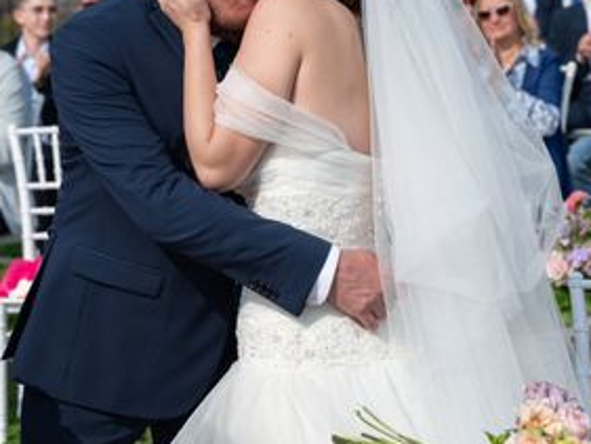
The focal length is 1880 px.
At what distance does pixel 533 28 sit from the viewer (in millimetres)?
10493

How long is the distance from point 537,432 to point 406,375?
1.01m

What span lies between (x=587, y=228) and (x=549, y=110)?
11.1ft

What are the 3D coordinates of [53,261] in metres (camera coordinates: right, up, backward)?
(-0.54, -0.09, -4.20)

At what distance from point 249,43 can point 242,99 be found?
0.39 feet

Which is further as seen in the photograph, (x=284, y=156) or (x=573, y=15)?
(x=573, y=15)

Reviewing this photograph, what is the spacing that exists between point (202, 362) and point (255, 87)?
675 mm

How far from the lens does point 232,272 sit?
3991mm

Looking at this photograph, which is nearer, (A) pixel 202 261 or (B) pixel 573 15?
(A) pixel 202 261

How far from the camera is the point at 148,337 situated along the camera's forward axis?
413 cm

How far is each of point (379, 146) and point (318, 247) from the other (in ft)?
0.82

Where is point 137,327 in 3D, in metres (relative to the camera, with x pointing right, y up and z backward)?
(-0.34, -0.23, -4.12)

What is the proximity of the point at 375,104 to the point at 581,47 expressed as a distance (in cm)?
825

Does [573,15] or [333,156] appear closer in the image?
[333,156]

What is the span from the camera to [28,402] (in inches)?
168

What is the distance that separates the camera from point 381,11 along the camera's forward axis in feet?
13.2

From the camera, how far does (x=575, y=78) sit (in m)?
11.8

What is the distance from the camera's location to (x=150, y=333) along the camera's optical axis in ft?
13.6

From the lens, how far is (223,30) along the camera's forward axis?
4.07 meters

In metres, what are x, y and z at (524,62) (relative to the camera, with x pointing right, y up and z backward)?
(1.25, 0.87, -10.24)

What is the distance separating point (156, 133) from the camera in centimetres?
406
